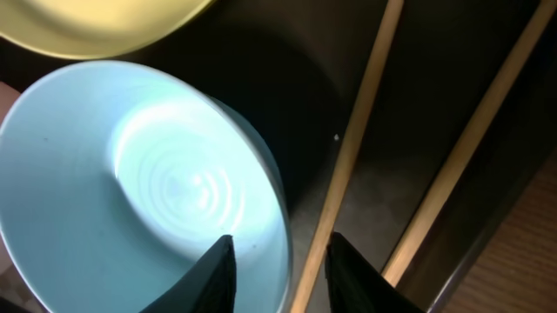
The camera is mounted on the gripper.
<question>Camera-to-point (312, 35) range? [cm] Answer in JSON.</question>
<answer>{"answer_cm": 11.8}</answer>
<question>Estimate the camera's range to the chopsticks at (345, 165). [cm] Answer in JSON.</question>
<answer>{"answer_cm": 12.7}</answer>
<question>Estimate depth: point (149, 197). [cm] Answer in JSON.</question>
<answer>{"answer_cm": 14.5}</answer>
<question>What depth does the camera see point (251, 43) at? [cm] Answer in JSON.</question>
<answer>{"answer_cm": 12.4}</answer>
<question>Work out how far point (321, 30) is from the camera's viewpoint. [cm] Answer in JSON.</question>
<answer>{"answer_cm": 11.6}</answer>
